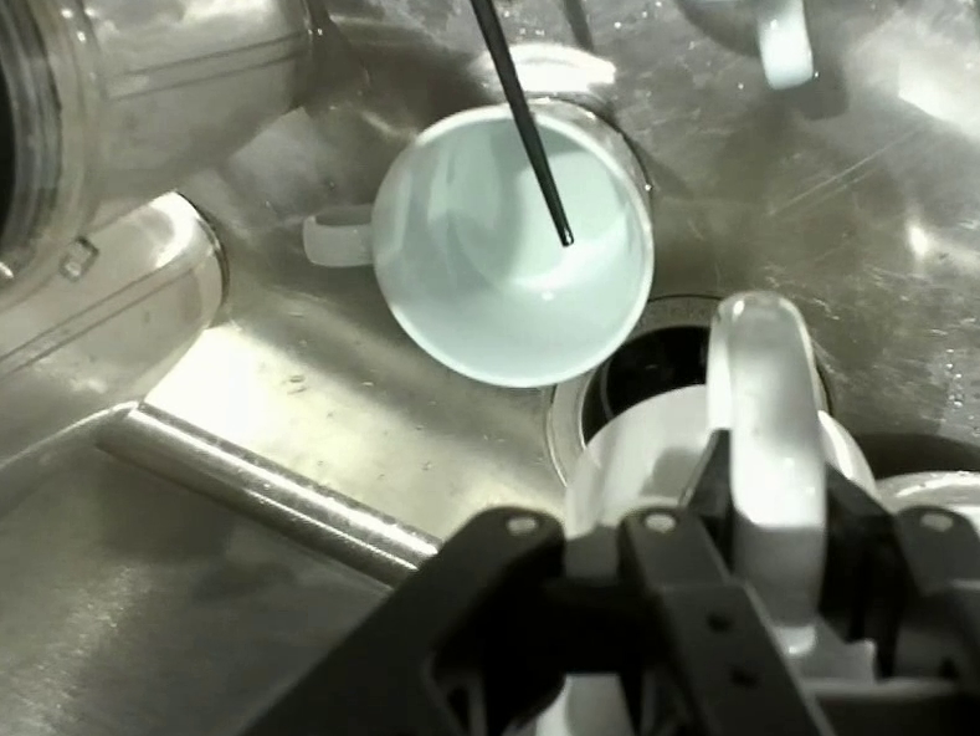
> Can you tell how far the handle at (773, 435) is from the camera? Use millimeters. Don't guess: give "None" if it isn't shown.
approx. 146 millimetres
